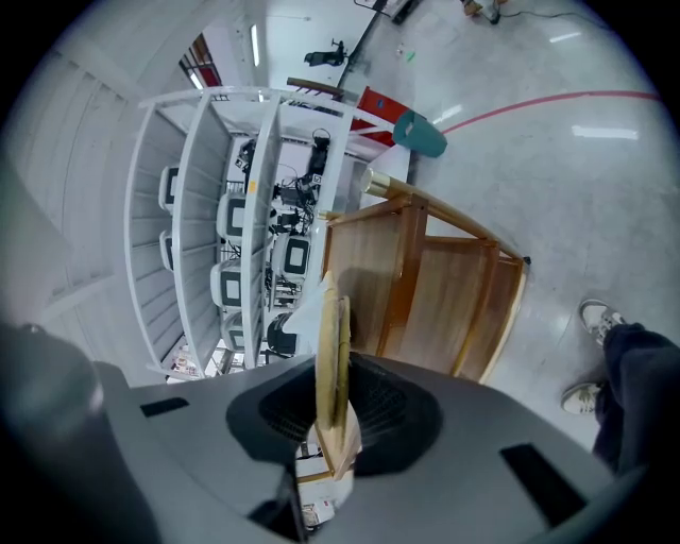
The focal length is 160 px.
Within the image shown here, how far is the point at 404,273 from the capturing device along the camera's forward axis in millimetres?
139

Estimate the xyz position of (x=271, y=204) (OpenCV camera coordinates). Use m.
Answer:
(-0.572, -0.621, 1.241)

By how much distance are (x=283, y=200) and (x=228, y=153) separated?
25.28 inches

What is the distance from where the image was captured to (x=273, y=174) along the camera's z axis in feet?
3.73

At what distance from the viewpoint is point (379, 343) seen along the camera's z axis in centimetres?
15.9

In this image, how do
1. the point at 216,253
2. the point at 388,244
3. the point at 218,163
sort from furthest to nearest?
the point at 216,253
the point at 218,163
the point at 388,244

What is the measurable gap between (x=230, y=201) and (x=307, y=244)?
57.5 cm

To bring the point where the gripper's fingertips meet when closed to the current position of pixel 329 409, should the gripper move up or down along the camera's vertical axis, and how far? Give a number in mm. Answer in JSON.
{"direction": "down", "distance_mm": 20}

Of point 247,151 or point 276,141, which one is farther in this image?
point 276,141

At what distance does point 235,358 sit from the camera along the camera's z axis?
4.79 meters

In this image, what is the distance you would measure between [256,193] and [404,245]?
2.773 ft

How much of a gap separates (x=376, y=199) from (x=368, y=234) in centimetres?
110.7

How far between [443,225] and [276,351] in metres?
1.57

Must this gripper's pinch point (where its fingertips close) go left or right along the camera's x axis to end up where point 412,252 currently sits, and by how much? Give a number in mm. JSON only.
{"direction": "right", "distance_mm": 73}

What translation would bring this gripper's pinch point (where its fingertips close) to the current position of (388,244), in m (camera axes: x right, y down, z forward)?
(0.062, -0.089, 0.066)

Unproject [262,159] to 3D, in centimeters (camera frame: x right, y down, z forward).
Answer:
(-38.8, -60.2, 67.1)

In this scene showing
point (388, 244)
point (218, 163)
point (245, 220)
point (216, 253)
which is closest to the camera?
point (388, 244)

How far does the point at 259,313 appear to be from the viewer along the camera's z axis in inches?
57.22

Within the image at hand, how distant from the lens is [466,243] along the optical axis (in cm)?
26.2

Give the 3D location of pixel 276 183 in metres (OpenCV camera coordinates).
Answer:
(-0.534, -0.812, 1.220)

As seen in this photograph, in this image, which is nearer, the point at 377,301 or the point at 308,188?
the point at 377,301

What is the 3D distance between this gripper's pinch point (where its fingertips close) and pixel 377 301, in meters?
0.10

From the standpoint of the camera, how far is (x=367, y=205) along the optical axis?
1308 mm

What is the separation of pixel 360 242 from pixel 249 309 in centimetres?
88.2

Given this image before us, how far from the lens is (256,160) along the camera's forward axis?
65.4 cm

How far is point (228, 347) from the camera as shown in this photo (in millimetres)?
1146

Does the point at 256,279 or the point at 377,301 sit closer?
the point at 377,301
